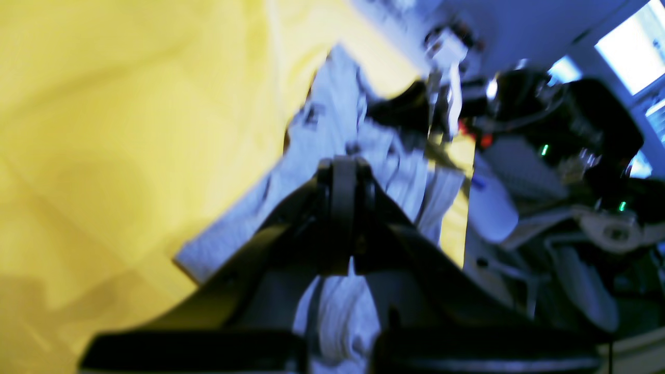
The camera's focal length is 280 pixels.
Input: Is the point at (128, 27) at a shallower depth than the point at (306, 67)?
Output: Yes.
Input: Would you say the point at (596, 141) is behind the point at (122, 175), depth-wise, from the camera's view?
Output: Yes.
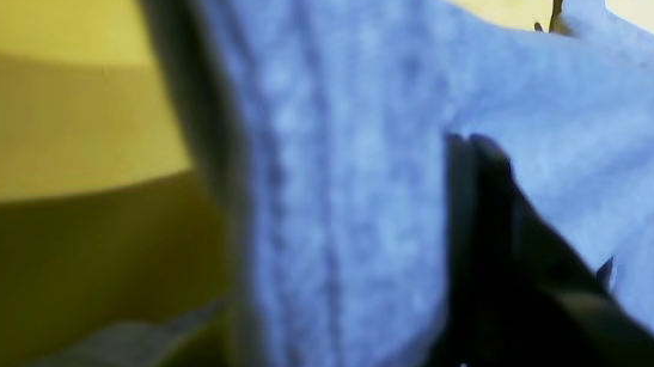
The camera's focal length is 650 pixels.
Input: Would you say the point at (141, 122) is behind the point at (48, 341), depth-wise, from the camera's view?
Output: Yes.
